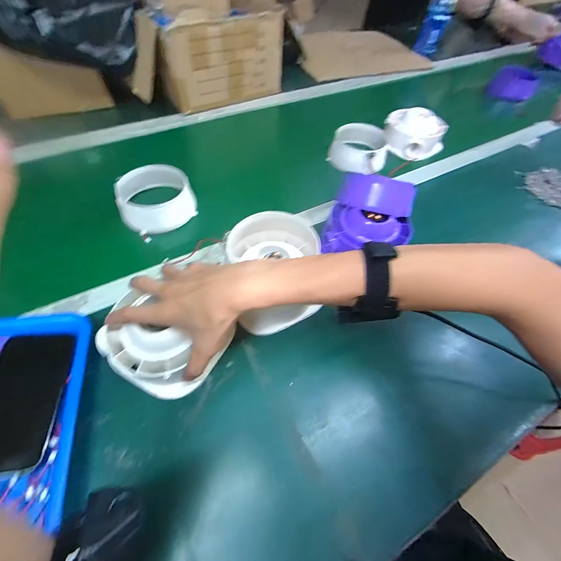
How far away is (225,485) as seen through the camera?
0.293m

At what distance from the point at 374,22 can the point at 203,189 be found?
4.724ft

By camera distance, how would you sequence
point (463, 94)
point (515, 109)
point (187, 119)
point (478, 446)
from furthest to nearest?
point (463, 94)
point (515, 109)
point (187, 119)
point (478, 446)

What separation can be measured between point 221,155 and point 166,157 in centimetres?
15.1

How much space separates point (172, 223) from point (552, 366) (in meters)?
0.508

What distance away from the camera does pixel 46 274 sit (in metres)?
0.572

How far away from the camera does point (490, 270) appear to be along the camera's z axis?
226 millimetres

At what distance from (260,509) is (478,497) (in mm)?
1036

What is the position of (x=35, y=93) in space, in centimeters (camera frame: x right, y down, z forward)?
(-52.5, -40.1, 58.2)

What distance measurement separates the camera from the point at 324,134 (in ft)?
2.757

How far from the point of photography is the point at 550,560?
764mm

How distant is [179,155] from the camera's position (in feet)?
2.398

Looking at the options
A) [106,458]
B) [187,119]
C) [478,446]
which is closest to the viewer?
[106,458]

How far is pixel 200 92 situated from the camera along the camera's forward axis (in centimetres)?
66.1

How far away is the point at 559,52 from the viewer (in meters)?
0.936

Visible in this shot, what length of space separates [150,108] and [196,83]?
13.7cm

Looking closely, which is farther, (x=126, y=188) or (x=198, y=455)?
(x=126, y=188)

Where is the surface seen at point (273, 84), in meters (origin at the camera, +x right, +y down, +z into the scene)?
(-0.020, -0.527, 0.730)

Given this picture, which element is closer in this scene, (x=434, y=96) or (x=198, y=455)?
(x=198, y=455)

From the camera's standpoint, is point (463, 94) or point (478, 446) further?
point (463, 94)

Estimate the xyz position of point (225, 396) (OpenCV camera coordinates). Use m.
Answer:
(-0.068, 0.141, 0.330)

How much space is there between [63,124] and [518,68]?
1252 mm

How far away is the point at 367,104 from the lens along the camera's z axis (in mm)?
814
